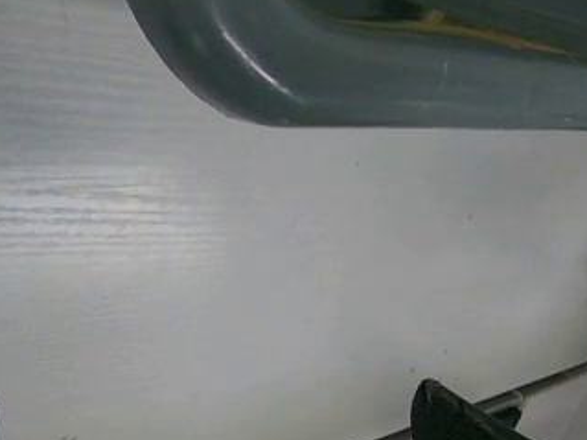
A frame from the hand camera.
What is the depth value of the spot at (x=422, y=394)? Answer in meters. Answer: Around 0.139m
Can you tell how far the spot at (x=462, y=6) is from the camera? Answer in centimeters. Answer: Around 37.8cm
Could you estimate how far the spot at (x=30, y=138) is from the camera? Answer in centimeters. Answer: Around 25.7cm
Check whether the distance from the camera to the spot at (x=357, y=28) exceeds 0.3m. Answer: No
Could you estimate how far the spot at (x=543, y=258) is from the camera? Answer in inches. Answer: Around 24.8in
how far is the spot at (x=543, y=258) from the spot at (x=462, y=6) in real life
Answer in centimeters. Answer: Around 31.5cm
